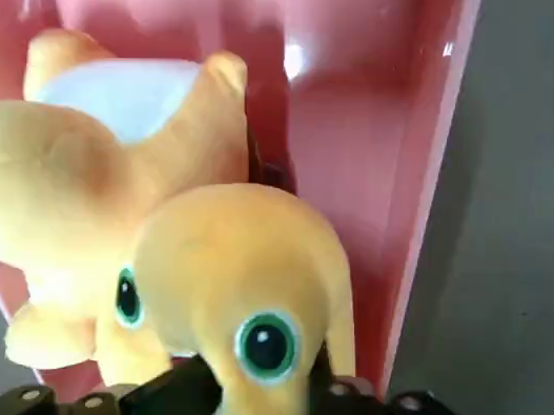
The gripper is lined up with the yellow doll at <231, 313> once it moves 0.006 m to the left and 0.029 m up.
